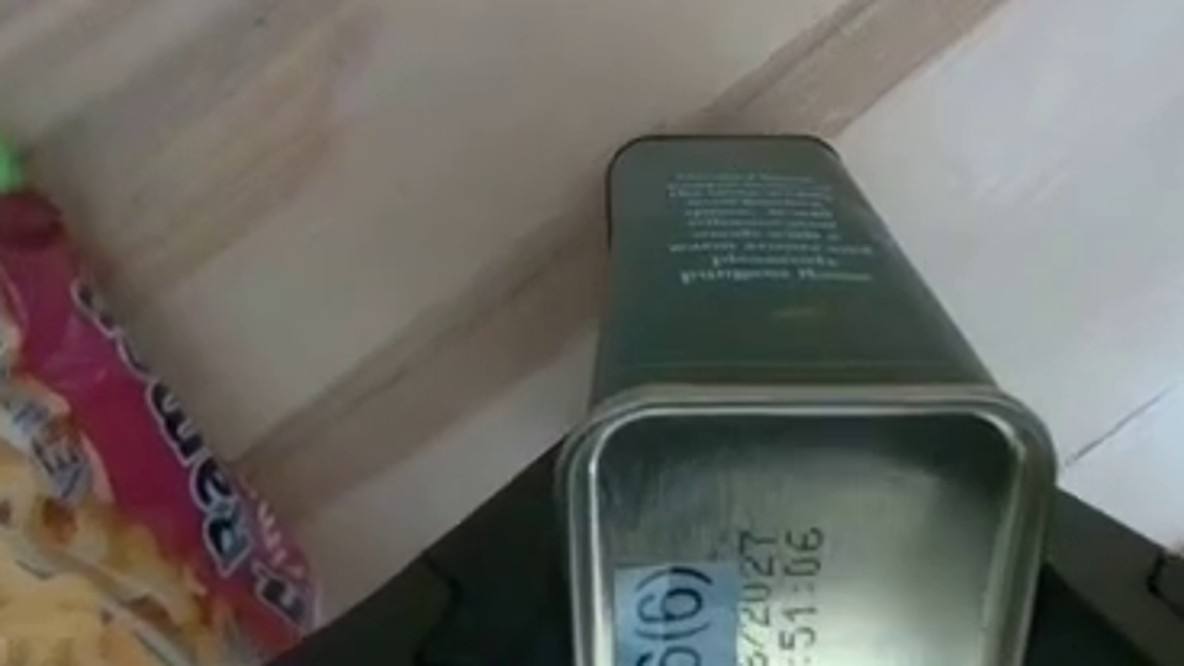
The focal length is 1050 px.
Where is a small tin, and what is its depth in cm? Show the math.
Pixel: (805, 468)
Edges: (564, 498), (1047, 498)
Size in the image = 1047 - 564 = 483 px
True size: about 3.2 cm
Depth = focal length * true size / size in the image = 1050 * 3.2 / 483 = 7.0 cm
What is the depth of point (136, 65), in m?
0.128
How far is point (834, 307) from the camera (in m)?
0.082
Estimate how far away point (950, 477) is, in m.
0.069
